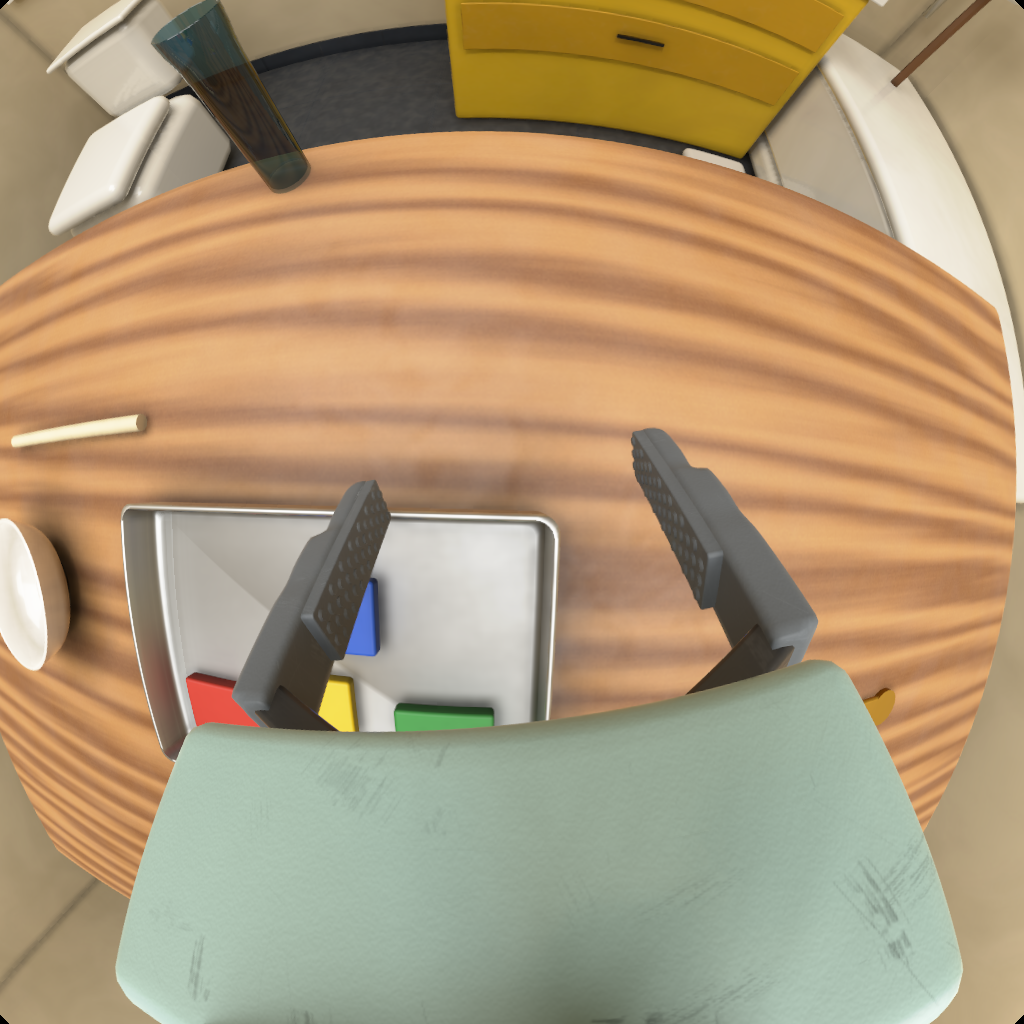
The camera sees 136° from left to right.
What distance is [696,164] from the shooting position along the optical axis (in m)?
0.185

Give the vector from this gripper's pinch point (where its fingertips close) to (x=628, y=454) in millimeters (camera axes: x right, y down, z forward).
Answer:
(56, -15, 59)

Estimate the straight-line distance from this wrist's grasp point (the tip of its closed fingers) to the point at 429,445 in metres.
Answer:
0.069

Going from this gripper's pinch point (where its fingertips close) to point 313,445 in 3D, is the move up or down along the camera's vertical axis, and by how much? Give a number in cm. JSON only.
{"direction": "up", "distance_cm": 2.0}

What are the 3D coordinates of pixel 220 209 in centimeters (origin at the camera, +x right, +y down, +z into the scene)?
(-17.9, -18.6, 17.7)

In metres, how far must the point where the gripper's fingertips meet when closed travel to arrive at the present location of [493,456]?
0.059

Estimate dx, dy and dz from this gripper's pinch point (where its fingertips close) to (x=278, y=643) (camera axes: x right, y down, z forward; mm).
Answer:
(-45, 38, -58)

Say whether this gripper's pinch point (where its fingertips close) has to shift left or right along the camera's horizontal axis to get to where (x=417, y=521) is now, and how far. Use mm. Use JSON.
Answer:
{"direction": "left", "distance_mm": 40}

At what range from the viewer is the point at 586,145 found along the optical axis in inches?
7.19

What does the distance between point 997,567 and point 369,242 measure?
21.74 inches

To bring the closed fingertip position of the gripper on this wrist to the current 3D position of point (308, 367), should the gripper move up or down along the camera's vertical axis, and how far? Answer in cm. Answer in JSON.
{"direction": "up", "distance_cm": 5.9}

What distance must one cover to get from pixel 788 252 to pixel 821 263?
28 millimetres

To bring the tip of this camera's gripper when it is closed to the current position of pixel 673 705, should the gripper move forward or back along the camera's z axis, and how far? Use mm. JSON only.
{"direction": "back", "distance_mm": 96}

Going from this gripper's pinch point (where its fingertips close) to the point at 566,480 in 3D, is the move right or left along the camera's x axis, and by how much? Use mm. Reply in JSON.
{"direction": "right", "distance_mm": 27}

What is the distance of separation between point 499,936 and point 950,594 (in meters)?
0.393

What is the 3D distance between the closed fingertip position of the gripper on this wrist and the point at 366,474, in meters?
0.086

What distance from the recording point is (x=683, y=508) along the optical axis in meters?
0.090

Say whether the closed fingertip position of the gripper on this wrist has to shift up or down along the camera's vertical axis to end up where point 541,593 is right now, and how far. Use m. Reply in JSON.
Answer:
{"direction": "down", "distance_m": 0.048}

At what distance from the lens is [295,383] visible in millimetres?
186

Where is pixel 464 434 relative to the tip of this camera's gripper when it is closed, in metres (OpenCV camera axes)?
(-0.019, -0.023, 0.056)
